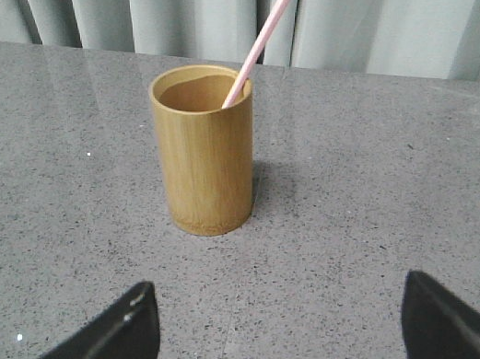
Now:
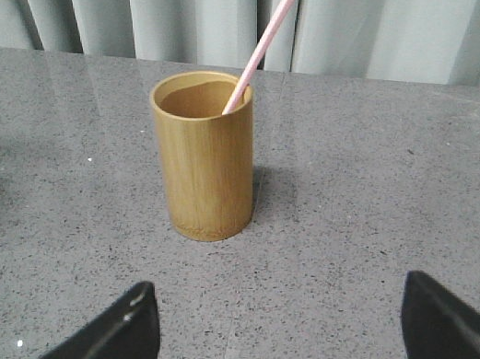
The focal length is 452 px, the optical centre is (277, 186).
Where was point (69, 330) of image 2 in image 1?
[69, 324]
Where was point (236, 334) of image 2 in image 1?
[236, 328]
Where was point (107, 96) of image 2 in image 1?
[106, 90]
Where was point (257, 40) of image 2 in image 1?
[256, 34]
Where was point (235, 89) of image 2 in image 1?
[234, 83]
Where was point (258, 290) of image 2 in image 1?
[258, 284]
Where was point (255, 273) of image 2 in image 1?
[255, 268]
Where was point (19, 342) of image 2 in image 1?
[19, 336]
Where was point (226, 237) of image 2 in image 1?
[225, 231]
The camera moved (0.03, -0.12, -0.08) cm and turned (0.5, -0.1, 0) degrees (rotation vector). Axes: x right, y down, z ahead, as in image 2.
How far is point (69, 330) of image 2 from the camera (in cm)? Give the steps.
Match in image 1: (69, 324)
Lens distortion: small
With the camera's turn undone = (69, 324) rotated by (-0.5, 0.1, 0) degrees = (69, 328)
Disparity in y = 328 - 330 = -2 px, too small to triangulate
Depth by eye ≈ 33.7 cm
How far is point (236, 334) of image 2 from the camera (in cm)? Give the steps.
Match in image 1: (236, 328)
Lens distortion: small
With the camera's turn undone = (236, 328) rotated by (-0.5, 0.1, 0) degrees = (237, 332)
Disparity in y = 332 - 334 = -2 px, too small to triangulate
Depth by eye ≈ 33.9 cm
